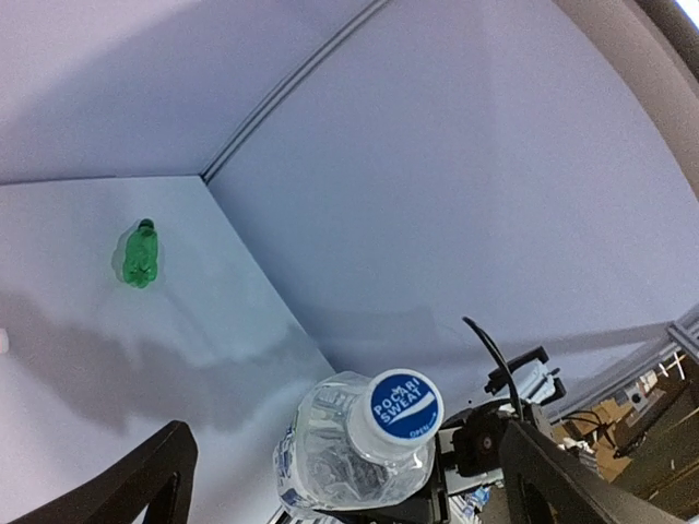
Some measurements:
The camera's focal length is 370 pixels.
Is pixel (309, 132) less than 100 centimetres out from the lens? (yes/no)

Yes.

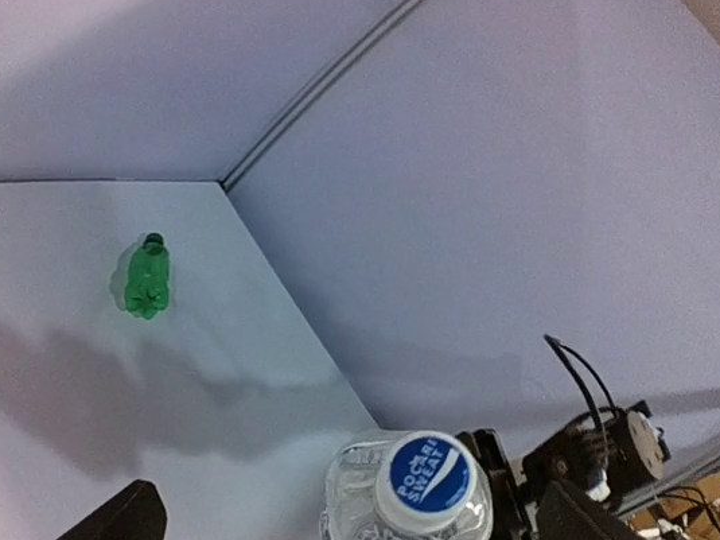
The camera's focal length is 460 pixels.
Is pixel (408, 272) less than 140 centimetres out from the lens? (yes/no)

Yes.

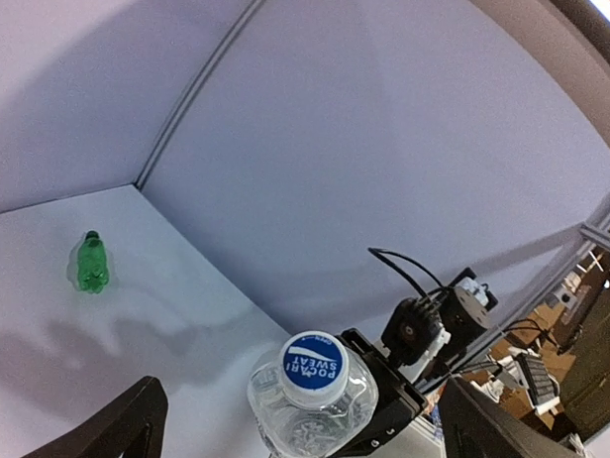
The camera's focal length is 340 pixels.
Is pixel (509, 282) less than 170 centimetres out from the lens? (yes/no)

Yes.

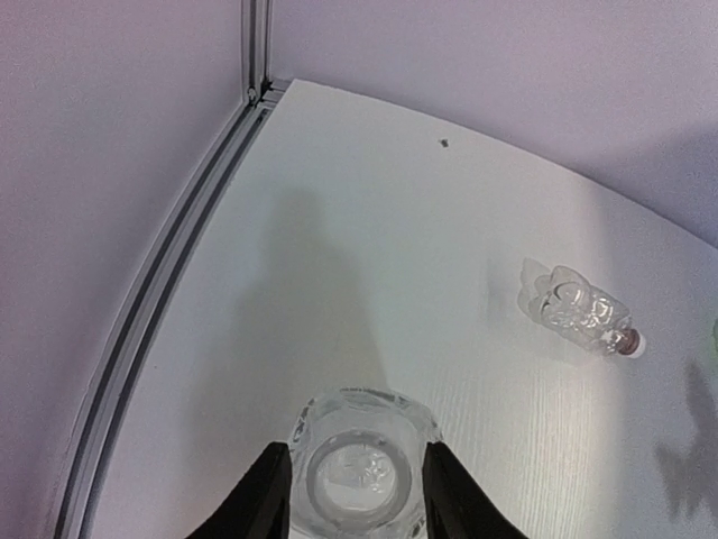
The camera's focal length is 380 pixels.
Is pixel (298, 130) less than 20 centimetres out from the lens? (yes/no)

No.

